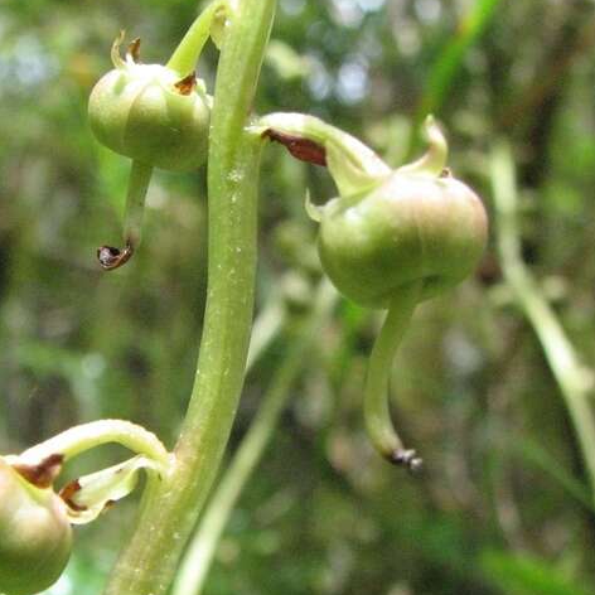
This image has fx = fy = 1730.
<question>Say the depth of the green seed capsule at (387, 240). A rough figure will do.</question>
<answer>0.06 m</answer>
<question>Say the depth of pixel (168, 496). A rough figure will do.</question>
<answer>0.07 m</answer>
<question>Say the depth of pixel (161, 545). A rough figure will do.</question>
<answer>0.07 m</answer>
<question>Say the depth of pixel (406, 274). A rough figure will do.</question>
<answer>0.06 m</answer>
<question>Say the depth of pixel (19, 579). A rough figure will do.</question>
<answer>0.06 m</answer>
